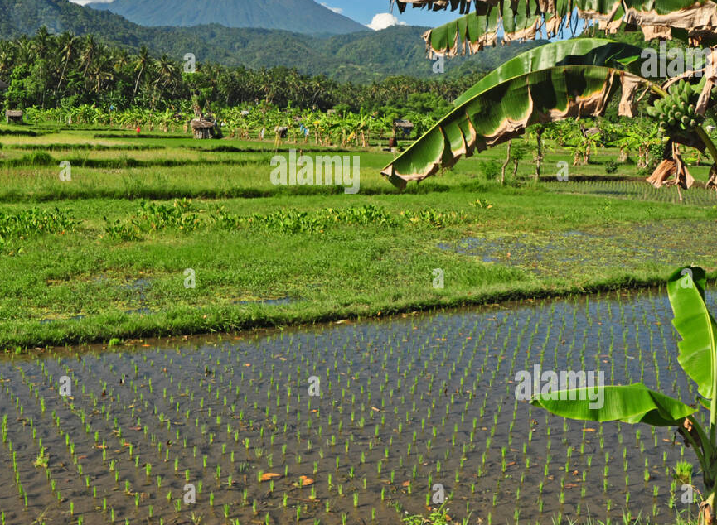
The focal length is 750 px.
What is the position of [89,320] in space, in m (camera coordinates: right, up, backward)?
(-3.73, -0.80, -10.21)

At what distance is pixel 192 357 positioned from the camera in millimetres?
9414

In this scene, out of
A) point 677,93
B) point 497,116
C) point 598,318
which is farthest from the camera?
point 598,318

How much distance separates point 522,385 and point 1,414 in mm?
5514

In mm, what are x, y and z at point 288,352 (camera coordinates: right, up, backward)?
(-922, -1162, -9755)

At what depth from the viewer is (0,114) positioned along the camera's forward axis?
56.9 meters

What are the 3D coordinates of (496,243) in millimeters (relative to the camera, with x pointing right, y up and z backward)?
(3263, 478, -17889)

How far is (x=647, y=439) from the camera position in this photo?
23.5 feet

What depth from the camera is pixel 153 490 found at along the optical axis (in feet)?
19.2

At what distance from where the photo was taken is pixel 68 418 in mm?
7212

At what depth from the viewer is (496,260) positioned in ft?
51.9

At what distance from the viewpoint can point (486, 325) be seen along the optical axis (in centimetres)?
1131

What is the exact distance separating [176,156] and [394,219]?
16.7 m

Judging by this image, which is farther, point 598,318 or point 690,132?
point 598,318

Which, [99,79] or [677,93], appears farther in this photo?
[99,79]

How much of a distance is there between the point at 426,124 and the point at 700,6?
157ft

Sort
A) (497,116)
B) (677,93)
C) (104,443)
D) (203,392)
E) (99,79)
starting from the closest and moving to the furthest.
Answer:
(677,93) < (497,116) < (104,443) < (203,392) < (99,79)

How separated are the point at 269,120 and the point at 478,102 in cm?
6373

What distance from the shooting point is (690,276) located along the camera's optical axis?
15.5 ft

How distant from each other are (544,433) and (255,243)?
10144 mm

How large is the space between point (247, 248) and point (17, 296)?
17.2 ft

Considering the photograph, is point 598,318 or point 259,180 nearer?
point 598,318

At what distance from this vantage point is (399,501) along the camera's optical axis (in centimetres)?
580
